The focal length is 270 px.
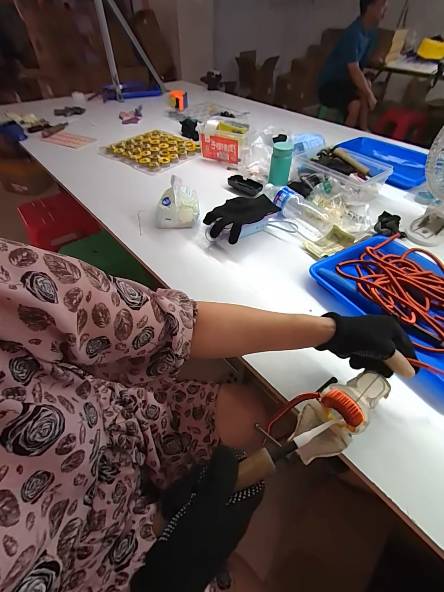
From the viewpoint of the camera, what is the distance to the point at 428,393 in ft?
1.331

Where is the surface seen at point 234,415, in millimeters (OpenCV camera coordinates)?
(22, 212, 475)

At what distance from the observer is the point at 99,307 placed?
229 mm

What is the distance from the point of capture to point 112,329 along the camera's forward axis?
0.243 meters

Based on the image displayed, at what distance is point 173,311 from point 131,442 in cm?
25.1

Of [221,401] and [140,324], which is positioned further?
[221,401]

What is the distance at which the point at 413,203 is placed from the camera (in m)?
0.815

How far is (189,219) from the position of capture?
0.660 meters

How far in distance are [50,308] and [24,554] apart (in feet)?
0.591

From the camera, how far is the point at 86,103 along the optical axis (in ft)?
4.448

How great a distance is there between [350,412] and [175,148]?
3.392 feet

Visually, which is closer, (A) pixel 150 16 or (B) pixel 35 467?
(B) pixel 35 467

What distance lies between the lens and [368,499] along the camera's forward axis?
0.650 meters

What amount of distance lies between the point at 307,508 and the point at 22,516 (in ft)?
2.438

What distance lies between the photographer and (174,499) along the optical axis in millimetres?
244

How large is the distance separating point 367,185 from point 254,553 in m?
1.012

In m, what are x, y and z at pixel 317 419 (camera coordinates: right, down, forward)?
(0.103, 0.134, 0.289)

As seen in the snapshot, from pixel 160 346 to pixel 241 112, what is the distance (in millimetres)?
1481

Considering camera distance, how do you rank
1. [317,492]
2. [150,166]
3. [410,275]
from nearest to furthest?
[410,275] < [317,492] < [150,166]

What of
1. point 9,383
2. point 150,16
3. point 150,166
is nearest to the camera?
point 9,383

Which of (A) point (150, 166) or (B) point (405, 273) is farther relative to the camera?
(A) point (150, 166)

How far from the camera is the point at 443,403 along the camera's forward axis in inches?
15.65

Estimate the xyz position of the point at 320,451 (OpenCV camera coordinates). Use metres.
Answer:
(0.102, 0.161, 0.276)
